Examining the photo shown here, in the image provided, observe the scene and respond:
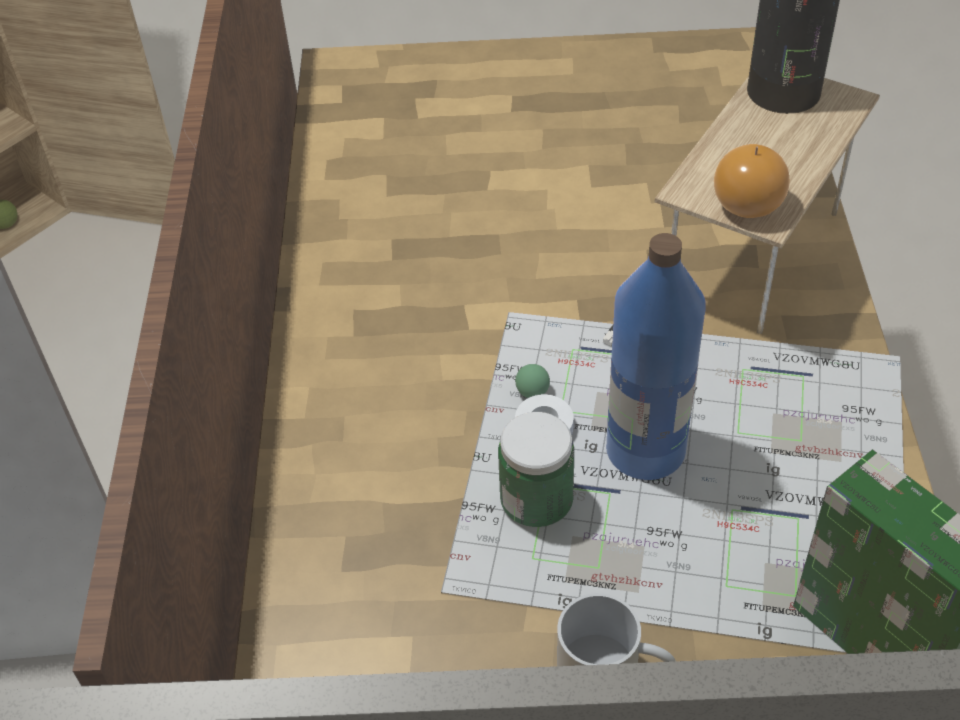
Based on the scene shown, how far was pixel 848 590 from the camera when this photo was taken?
118.6 centimetres

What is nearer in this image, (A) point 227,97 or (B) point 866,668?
(B) point 866,668

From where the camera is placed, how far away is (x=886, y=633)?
3.848ft

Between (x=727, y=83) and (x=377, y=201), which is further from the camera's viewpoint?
(x=727, y=83)

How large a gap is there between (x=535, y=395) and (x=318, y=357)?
0.271 meters

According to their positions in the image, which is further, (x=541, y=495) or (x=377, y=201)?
(x=377, y=201)

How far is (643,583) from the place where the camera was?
1.306m

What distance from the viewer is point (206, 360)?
1.299 meters

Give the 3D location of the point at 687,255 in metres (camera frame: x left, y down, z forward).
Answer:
(-0.262, -0.132, 1.619)

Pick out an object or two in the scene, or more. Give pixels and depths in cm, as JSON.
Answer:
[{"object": "ball", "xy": [532, 380], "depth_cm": 144.3}, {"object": "bottle", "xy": [654, 363], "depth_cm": 124.6}]

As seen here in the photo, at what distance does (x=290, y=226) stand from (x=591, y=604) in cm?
71.0

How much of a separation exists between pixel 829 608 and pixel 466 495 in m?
0.395

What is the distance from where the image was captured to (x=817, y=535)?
118.0 centimetres

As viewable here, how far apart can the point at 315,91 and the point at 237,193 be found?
425 mm

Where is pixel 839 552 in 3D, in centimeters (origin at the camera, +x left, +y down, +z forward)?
(-32.7, 17.5, 116.5)

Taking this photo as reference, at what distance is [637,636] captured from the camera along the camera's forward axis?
1.183m

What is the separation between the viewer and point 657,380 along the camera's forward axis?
1265mm

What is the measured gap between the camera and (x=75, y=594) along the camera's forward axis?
7.104 feet
